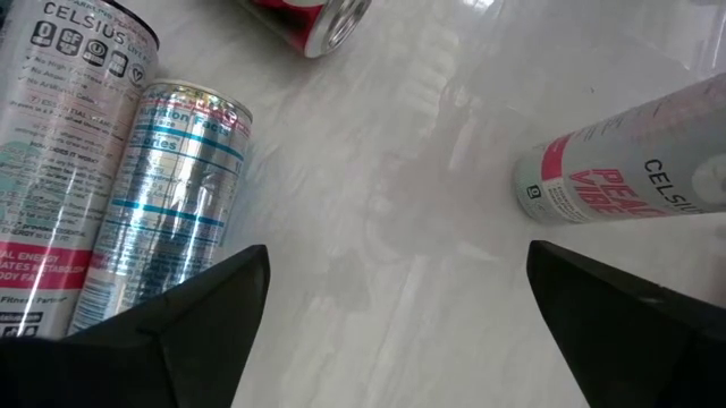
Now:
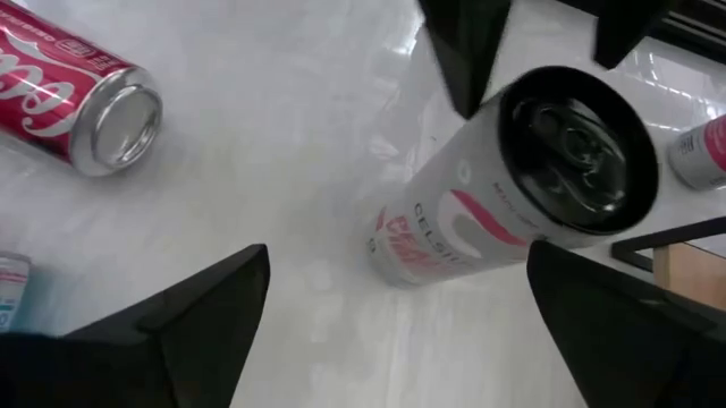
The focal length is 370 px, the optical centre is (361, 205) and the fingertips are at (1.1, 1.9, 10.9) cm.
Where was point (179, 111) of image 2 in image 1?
[379, 5]
